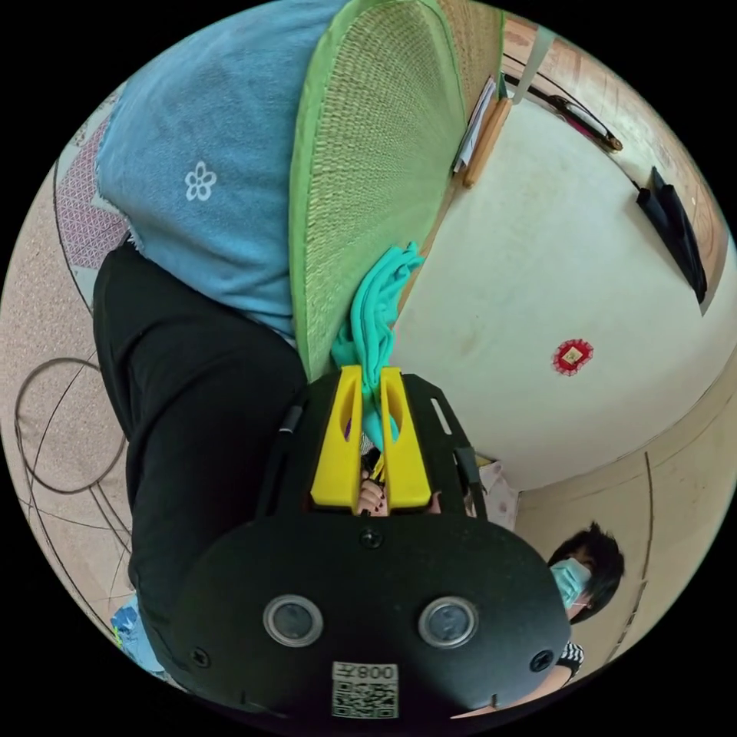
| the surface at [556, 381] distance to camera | 117.8 cm |
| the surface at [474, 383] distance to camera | 151.7 cm |
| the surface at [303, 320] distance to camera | 17.1 cm |
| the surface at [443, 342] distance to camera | 138.7 cm |
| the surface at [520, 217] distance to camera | 70.0 cm |
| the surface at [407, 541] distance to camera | 4.6 cm |
